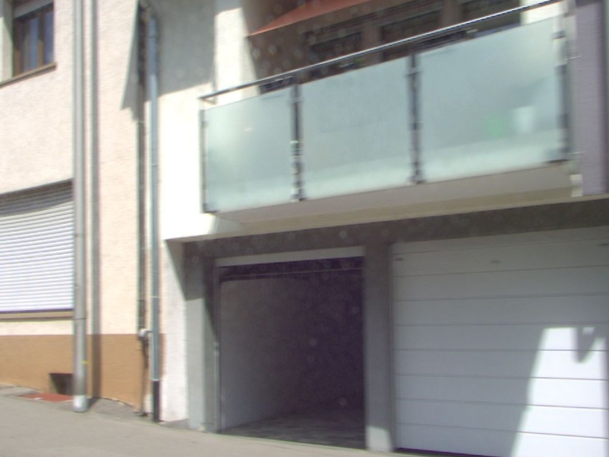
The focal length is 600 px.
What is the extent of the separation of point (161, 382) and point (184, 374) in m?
0.39

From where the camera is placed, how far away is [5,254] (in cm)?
958

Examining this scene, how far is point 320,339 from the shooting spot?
10.8 metres

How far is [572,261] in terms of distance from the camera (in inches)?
234

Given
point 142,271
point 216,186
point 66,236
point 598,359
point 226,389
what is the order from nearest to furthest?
point 598,359 < point 216,186 < point 142,271 < point 226,389 < point 66,236

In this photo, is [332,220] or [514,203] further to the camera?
[332,220]

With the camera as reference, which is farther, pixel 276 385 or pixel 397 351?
pixel 276 385

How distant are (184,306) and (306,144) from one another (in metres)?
3.03

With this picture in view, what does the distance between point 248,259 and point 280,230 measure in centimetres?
85

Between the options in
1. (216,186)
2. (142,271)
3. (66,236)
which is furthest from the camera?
(66,236)

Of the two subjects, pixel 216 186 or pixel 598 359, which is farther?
pixel 216 186

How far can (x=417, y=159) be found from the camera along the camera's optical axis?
535cm

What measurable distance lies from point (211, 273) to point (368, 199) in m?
2.86

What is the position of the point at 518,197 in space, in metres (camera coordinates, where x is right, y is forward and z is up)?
(2.01, 5.74, 0.27)

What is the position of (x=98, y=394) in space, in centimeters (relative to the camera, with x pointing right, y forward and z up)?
(-282, 800, -218)

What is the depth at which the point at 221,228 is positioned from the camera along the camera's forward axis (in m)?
7.31

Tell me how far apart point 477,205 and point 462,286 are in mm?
960

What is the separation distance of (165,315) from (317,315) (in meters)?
3.71

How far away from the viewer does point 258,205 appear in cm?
631

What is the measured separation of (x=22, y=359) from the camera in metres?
8.96

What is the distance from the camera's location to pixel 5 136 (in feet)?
31.6

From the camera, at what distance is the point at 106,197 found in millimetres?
8388

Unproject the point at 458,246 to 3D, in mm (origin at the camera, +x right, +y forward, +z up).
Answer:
(1648, 6476, -197)
